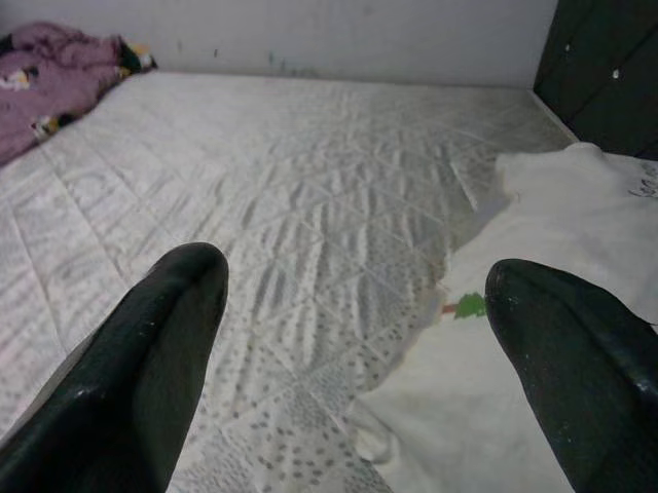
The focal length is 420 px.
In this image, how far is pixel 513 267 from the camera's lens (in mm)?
95

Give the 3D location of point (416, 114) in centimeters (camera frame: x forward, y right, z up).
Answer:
(114.8, 22.8, 36.0)

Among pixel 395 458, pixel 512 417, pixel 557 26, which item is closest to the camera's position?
pixel 512 417

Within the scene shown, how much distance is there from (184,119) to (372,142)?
49.3 centimetres

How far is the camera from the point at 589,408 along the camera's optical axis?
67mm

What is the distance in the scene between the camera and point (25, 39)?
4.381 feet

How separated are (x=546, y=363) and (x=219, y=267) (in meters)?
0.073

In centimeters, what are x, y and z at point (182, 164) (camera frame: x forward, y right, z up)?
(88.4, -31.9, 17.1)

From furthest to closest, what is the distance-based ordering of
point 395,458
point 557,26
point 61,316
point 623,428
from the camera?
point 557,26
point 61,316
point 395,458
point 623,428

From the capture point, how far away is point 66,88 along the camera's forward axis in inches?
45.29

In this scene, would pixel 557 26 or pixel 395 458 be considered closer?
pixel 395 458

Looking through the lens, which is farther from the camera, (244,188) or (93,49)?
(93,49)

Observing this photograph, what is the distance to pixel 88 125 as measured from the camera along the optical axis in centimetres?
104.8

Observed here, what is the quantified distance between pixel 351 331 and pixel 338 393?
0.304ft

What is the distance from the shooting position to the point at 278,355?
1.654 feet

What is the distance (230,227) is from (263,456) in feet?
1.303

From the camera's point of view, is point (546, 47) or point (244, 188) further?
point (546, 47)

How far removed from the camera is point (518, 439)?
1.057 ft

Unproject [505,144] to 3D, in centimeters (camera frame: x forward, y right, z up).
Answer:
(100.5, 41.2, 24.4)

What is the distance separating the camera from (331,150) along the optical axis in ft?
3.123

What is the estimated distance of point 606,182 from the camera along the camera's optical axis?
52.2cm

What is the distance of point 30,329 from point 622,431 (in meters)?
0.637

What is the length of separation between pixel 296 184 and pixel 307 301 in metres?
0.322
